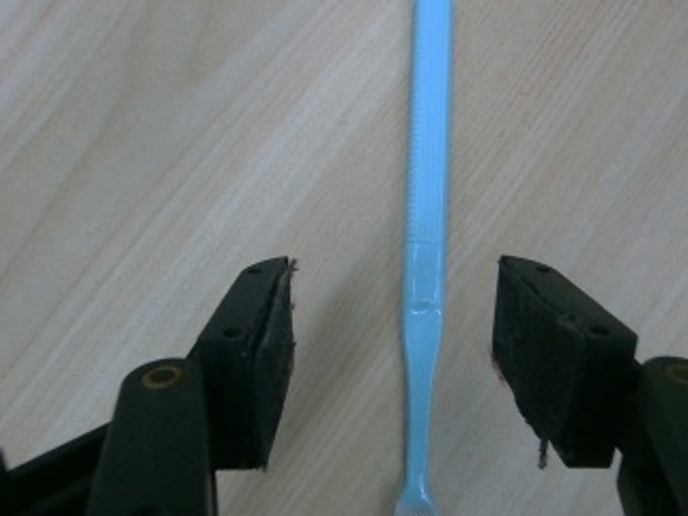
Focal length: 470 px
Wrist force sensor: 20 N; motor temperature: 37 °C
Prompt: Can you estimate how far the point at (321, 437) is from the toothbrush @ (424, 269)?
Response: around 5.9 cm

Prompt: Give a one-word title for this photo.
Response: Toothbrush

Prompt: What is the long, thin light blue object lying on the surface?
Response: It looks like a light blue toothbrush.

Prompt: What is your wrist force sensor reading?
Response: My wrist force sensor reads 20 N.

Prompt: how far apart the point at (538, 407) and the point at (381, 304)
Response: around 6.7 cm

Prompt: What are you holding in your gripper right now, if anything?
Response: Nothing, the gripper is open.

